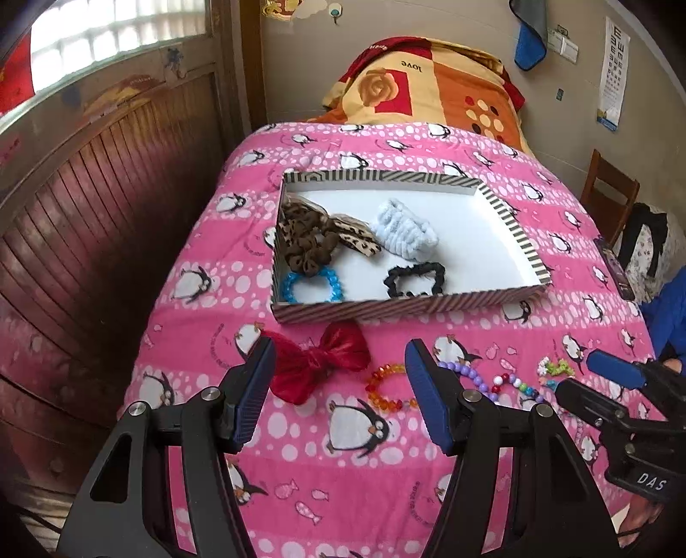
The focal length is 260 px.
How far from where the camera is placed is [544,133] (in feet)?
2.112

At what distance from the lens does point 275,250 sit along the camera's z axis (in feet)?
0.861

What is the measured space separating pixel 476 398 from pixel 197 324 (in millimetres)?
259

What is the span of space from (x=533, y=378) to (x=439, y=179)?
0.322 m

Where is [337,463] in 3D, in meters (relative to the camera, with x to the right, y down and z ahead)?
(-0.002, 0.146, 0.177)

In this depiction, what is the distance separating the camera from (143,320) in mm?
365

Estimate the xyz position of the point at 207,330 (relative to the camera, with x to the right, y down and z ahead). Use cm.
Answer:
(-13.3, 5.0, 24.2)

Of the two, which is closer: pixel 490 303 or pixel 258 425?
pixel 258 425

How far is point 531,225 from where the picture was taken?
381mm

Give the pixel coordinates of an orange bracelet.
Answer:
(386, 386)

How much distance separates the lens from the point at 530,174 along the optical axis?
1.519 feet

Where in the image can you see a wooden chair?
(609,193)

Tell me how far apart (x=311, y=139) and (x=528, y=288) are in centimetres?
46.4

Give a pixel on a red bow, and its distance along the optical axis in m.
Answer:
(320, 360), 0.214 m

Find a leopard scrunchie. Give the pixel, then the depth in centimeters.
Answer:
[306,240], 27.9 centimeters

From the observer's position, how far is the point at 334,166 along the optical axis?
433 mm

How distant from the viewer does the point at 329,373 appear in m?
0.224

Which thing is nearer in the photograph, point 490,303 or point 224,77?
point 490,303

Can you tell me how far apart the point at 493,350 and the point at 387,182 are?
0.284m

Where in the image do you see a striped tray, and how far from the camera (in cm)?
(506, 216), 33.6 cm

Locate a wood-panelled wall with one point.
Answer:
(106, 205)

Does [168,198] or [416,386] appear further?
[168,198]

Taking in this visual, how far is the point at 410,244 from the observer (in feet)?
0.944
